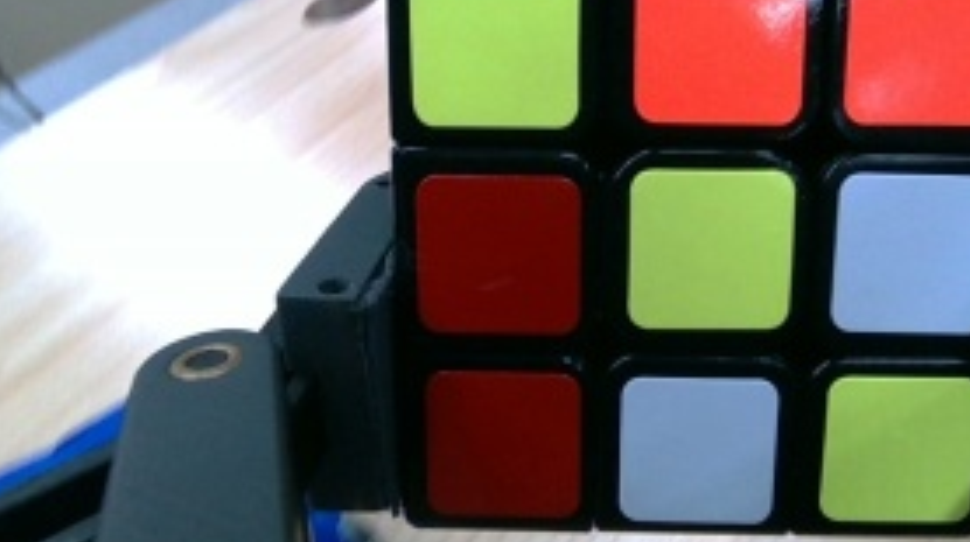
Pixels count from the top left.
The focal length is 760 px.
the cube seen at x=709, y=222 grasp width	1.7 cm
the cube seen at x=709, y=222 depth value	7.7 cm
